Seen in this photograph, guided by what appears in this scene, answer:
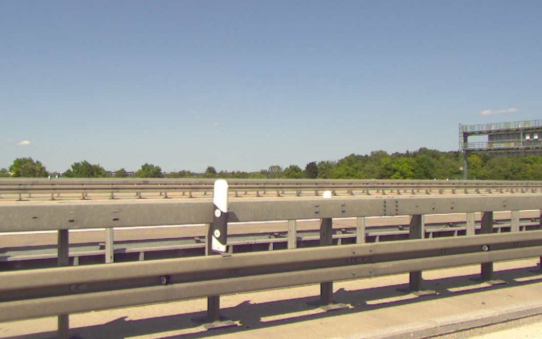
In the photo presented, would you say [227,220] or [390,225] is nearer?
[227,220]

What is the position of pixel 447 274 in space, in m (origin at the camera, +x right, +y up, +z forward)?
(2.21, -1.29, 6.91)

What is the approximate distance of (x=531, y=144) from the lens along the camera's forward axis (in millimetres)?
85736

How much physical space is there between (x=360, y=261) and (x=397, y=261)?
0.44m

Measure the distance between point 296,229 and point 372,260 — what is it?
9.14ft

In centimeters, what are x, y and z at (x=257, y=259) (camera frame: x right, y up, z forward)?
(-28, -158, 929)

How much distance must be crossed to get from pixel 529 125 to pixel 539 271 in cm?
8625

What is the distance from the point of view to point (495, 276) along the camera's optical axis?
6.88m

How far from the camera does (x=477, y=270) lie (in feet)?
22.0

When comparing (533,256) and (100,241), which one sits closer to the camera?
(100,241)

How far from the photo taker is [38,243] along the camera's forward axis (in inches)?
218

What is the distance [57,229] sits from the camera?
11.3 feet

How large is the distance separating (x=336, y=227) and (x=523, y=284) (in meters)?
2.62

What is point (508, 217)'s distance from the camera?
10413 millimetres

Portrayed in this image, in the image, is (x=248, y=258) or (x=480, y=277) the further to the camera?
(x=248, y=258)

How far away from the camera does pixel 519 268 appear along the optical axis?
7544mm

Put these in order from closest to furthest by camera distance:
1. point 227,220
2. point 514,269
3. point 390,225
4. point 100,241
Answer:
point 227,220, point 100,241, point 514,269, point 390,225

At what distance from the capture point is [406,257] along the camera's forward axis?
5.39 metres

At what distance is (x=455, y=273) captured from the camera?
696cm

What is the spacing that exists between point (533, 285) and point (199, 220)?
15.1 ft

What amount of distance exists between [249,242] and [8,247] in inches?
124

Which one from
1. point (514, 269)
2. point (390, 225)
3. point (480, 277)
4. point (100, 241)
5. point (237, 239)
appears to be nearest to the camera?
point (100, 241)

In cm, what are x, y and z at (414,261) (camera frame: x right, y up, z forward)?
(141, -90, 541)
